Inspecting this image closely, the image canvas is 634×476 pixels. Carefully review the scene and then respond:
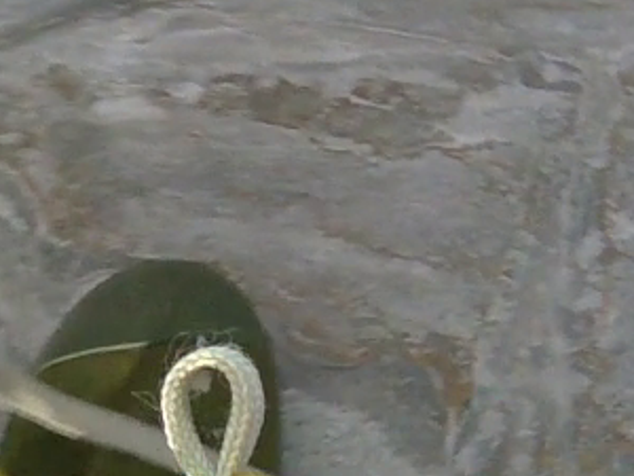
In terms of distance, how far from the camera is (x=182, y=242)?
35.5 centimetres

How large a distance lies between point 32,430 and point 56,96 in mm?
195

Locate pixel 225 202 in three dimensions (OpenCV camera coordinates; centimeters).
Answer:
(-4.1, -1.6, 36.4)

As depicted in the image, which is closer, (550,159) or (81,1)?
(550,159)

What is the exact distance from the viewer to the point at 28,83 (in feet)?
1.362

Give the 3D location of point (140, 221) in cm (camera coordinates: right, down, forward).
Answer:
(-7.9, -0.8, 36.3)

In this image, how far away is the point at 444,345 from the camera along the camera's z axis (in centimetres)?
32.0

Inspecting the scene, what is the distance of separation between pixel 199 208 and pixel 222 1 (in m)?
0.129

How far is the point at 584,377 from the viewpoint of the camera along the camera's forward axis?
0.309 m

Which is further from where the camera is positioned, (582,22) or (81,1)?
(81,1)

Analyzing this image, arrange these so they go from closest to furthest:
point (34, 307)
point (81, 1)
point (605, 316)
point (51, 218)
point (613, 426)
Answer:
point (613, 426)
point (605, 316)
point (34, 307)
point (51, 218)
point (81, 1)

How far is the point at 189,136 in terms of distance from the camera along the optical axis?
1.261 feet

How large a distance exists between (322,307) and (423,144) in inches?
3.48

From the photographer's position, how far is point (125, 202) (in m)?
0.370

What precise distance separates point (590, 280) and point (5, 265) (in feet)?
0.803

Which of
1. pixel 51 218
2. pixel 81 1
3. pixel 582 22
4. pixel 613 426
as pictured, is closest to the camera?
pixel 613 426

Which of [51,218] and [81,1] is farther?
[81,1]

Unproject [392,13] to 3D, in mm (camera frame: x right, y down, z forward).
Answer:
(36, -110, 410)

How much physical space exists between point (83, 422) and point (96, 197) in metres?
0.139

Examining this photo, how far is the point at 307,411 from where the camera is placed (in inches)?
12.27

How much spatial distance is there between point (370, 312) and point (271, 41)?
0.156 meters

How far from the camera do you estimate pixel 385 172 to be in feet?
1.190

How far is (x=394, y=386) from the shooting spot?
314 millimetres
